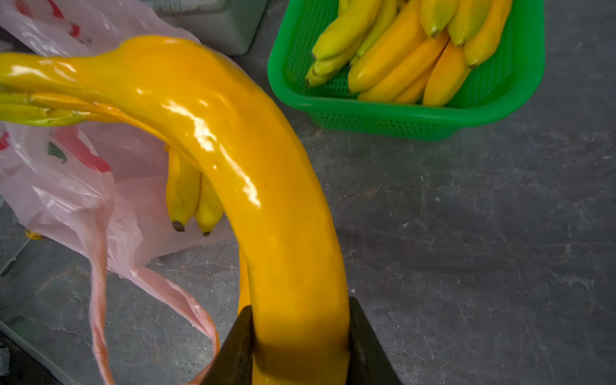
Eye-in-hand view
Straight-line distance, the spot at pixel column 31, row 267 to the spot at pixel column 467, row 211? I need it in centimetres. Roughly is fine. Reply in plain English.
It comes to 66 cm.
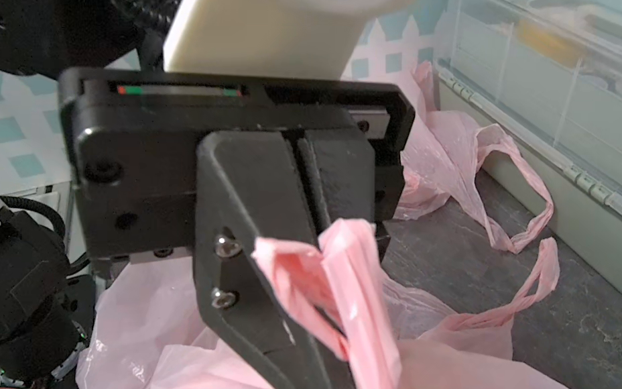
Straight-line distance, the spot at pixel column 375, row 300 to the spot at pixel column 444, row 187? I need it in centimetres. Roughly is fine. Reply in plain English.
It comes to 50 cm.
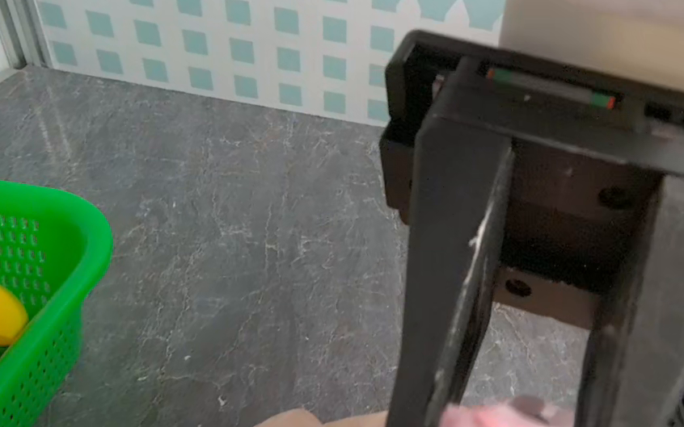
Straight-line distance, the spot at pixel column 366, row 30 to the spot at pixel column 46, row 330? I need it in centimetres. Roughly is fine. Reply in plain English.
It comes to 47 cm.
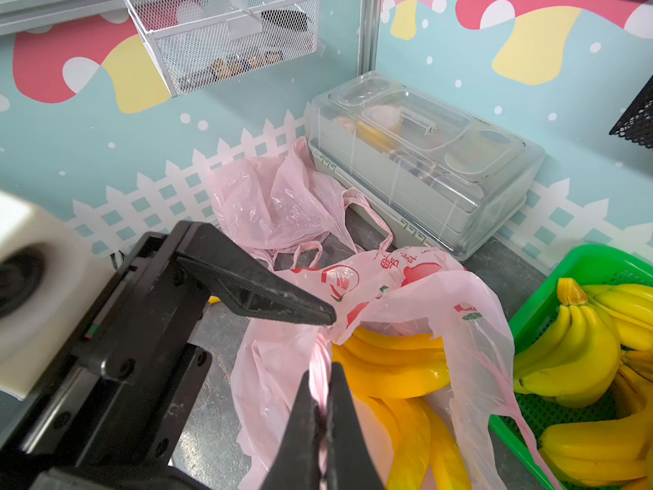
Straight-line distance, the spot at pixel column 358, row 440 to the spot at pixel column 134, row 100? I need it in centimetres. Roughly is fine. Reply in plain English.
It comes to 60 cm.
